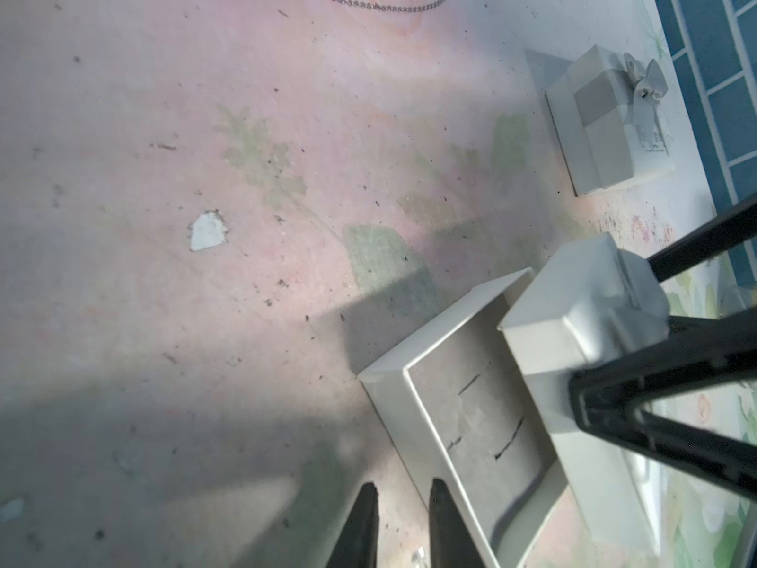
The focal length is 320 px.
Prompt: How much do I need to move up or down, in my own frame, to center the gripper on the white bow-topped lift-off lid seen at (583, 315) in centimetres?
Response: 4.7 cm up

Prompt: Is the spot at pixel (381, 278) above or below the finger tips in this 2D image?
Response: above

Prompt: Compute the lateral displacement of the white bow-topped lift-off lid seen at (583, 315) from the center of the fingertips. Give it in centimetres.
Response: 4.8 cm right

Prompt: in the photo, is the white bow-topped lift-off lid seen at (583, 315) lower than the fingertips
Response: no

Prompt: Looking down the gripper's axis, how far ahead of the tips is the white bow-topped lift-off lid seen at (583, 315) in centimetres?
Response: 1.2 cm

